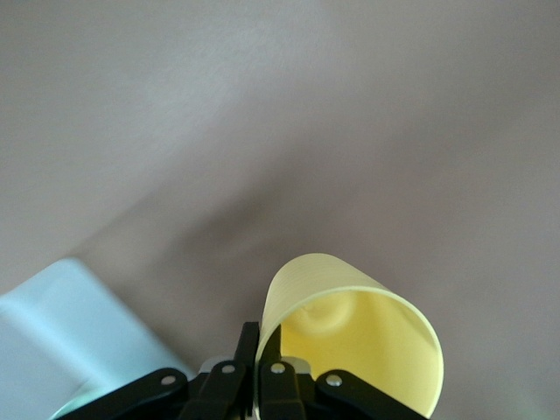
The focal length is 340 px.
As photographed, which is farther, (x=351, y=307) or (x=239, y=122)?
(x=239, y=122)

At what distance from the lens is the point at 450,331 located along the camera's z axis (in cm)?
40.9

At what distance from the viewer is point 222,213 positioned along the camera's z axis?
0.324 meters

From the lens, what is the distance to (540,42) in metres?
0.331

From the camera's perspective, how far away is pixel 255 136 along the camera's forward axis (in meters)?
0.310

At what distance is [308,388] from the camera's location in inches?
4.47

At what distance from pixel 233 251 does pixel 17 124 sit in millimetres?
211

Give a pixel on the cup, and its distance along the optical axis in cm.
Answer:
[350, 337], 20.6 cm

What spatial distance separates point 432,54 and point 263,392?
0.331 m

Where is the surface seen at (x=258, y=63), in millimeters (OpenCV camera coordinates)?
(-21, -131, 294)

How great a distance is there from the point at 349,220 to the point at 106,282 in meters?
0.246

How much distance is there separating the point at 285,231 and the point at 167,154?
13.2 cm

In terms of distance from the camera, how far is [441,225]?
367 mm

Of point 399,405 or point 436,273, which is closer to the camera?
point 399,405

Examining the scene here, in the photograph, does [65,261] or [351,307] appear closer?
[351,307]

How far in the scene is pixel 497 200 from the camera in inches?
14.61

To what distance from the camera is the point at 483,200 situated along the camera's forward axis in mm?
368

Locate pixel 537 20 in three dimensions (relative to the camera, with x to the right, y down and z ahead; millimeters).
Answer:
(245, -186, 325)
